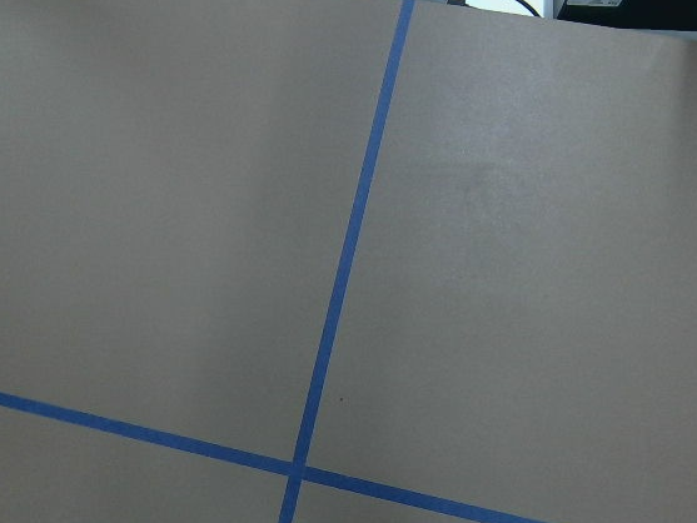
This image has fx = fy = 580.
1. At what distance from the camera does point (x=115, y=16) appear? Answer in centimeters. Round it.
about 52 centimeters
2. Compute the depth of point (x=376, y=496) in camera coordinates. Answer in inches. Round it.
about 16 inches
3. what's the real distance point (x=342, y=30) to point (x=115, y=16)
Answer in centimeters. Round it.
about 21 centimeters
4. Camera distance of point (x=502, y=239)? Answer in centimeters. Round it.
about 45 centimeters
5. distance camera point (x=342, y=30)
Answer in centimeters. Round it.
about 50 centimeters
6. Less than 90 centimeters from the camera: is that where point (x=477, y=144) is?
yes
